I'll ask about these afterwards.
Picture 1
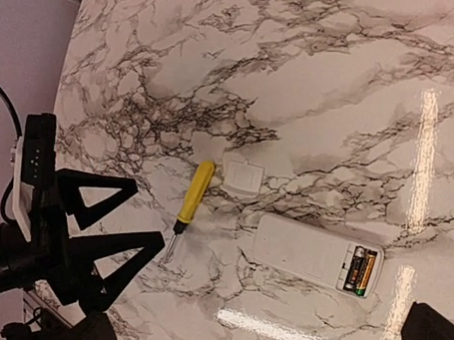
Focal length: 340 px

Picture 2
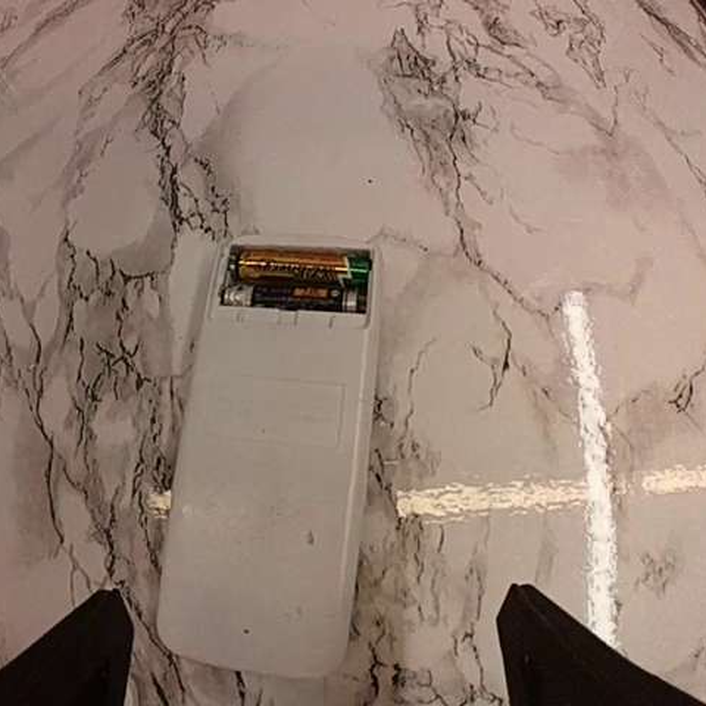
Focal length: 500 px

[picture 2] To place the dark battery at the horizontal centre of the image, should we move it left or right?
Right.

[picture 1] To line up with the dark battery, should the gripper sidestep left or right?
Right.

